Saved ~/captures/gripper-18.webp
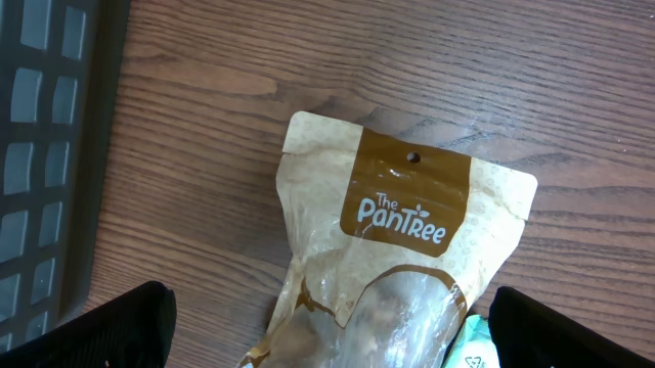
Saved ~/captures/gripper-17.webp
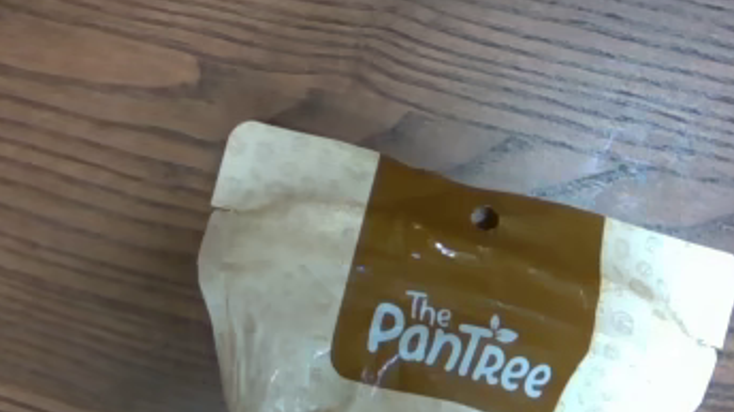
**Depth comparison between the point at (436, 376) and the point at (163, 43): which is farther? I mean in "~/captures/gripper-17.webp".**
The point at (163, 43)

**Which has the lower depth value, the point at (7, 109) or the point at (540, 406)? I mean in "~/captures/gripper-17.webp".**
The point at (540, 406)

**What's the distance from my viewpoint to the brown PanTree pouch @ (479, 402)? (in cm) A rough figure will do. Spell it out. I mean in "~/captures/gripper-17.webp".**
Nineteen centimetres

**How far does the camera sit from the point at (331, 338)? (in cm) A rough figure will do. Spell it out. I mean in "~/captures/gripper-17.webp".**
Eighteen centimetres

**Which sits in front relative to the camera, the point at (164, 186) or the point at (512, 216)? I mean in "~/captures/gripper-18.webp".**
The point at (512, 216)

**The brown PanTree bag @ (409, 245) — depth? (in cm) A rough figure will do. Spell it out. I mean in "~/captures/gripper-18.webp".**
Nineteen centimetres

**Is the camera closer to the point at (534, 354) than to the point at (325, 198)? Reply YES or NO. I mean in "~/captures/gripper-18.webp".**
YES

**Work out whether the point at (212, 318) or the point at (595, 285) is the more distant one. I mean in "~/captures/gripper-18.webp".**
The point at (212, 318)

